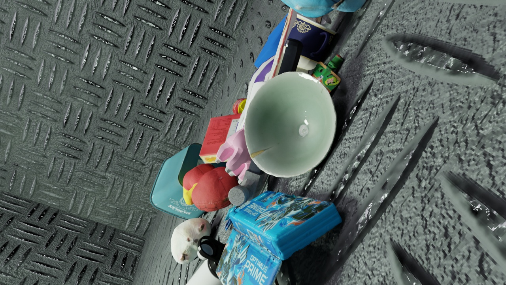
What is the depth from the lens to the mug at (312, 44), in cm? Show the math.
Edges: (319, 23), (297, 67)
Physical span across the view ~ 9.6 cm
Apparent span = sqrt((319 - 297)**2 + (67 - 23)**2) = 49 px
Focal length ~ 360 px
Depth = focal length * physical span / apparent span = 360 * 9.6 / 49 = 70.5 cm
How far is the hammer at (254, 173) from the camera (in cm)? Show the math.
Edges: (300, 42), (237, 206)
Physical span across the view ~ 33.3 cm
Apparent span = sqrt((300 - 237)**2 + (206 - 42)**2) = 176 px
Depth = focal length * physical span / apparent span = 360 * 33.3 / 176 = 68.1 cm
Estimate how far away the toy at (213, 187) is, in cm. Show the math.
Edges: (182, 184), (238, 184)
Physical span across the view ~ 14.6 cm
Apparent span = 238 - 182 = 56 px
Depth = focal length * physical span / apparent span = 360 * 14.6 / 56 = 93.9 cm
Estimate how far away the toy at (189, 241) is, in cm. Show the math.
Edges: (202, 217), (177, 262)
Physical span across the view ~ 14.7 cm
Apparent span = sqrt((202 - 177)**2 + (262 - 217)**2) = 51 px
Depth = focal length * physical span / apparent span = 360 * 14.7 / 51 = 103.8 cm
